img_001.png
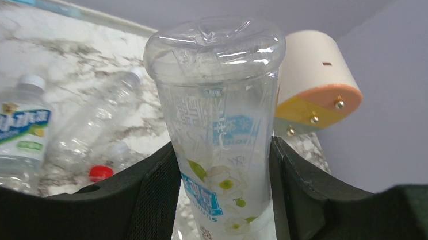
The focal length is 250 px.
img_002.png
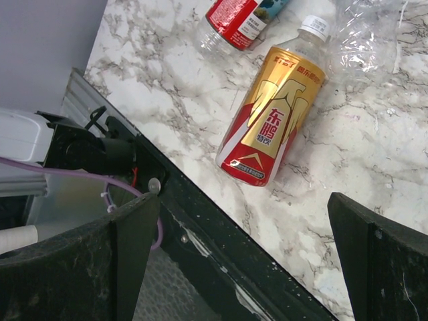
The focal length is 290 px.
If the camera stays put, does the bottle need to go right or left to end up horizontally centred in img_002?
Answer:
Left.
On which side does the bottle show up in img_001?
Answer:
Left.
